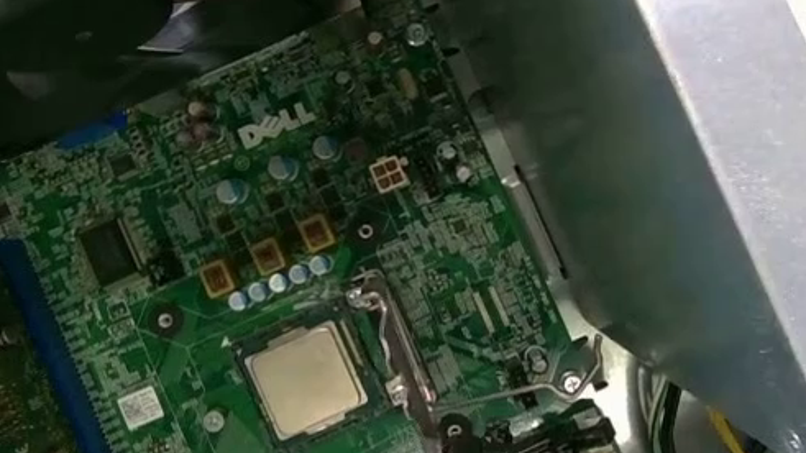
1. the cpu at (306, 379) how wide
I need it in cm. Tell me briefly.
3.3 centimetres wide.
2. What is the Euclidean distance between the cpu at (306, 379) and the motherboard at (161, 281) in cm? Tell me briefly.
roughly 5.9 centimetres
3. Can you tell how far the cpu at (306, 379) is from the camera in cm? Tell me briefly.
About 21.7 centimetres.
